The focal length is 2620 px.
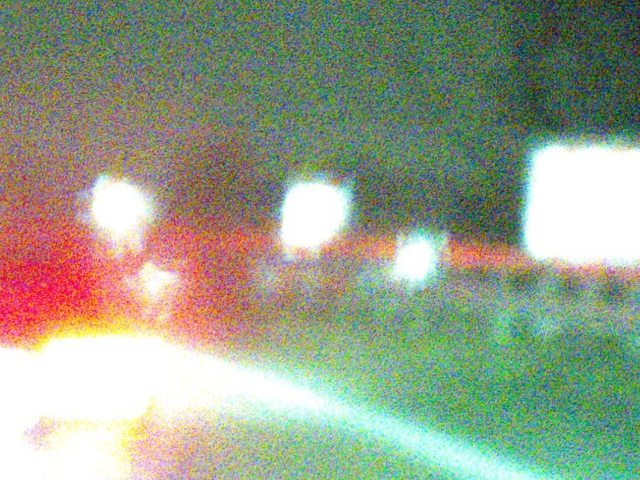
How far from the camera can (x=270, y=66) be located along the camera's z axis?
116 ft

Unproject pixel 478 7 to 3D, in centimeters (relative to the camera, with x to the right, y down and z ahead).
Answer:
(169, -248, 2819)

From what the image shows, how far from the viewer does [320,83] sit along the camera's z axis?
1390 inches

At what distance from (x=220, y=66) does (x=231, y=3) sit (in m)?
0.87

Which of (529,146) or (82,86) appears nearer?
(529,146)

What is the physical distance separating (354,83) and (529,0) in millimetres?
7590

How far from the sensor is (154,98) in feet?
139

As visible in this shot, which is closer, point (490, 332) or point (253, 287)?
point (490, 332)

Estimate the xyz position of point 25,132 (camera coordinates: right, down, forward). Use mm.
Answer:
(-5520, -2003, 49390)

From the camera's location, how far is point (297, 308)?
115 ft

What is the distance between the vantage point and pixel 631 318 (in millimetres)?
28009

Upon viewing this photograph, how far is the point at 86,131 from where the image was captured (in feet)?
139

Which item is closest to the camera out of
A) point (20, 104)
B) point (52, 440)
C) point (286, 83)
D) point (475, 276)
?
point (52, 440)

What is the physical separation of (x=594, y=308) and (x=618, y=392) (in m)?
4.49

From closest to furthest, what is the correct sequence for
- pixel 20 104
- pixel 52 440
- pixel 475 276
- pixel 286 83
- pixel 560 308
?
pixel 52 440
pixel 560 308
pixel 475 276
pixel 286 83
pixel 20 104

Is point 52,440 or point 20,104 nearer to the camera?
point 52,440

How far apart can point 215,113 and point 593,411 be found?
9.09m

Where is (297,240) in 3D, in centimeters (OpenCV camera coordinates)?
(-30, 1, 3531)

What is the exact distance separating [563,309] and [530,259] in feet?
2.14

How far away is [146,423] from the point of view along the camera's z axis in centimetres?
1235

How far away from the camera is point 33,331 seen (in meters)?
12.3

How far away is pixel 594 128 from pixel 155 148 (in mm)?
15315

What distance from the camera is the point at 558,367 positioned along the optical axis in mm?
28112
